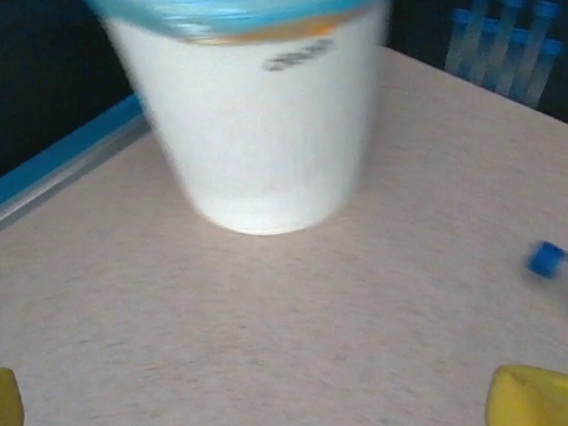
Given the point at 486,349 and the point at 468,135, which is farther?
the point at 468,135

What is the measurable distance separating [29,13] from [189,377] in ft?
1.51

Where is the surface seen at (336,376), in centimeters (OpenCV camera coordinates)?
(4.6, 14.4, 46.3)

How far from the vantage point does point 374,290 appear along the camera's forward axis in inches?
20.22

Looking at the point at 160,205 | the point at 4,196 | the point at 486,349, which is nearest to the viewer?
the point at 486,349

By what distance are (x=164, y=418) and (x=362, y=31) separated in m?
0.36

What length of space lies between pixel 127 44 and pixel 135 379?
0.30 metres

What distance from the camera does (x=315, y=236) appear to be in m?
0.56

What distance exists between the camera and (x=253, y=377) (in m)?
0.47

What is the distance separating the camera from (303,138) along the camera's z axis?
45.3cm

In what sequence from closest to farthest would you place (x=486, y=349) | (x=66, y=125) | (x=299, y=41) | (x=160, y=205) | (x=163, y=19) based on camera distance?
(x=163, y=19), (x=299, y=41), (x=486, y=349), (x=160, y=205), (x=66, y=125)

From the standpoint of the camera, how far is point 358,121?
0.49 metres

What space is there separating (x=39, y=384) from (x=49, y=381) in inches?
0.40

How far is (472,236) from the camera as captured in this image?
21.48 inches

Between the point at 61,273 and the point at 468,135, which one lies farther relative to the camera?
the point at 468,135

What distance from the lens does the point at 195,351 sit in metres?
0.49

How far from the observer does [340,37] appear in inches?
15.22

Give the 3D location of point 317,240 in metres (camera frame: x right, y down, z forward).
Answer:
(0.034, 0.029, 0.556)

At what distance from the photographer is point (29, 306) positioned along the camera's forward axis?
1.738 feet

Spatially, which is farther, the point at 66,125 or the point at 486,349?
the point at 66,125

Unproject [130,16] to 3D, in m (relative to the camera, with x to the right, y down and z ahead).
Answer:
(-0.107, -0.137, 0.349)

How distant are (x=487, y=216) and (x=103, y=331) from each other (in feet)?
1.35

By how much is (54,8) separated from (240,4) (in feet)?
1.28
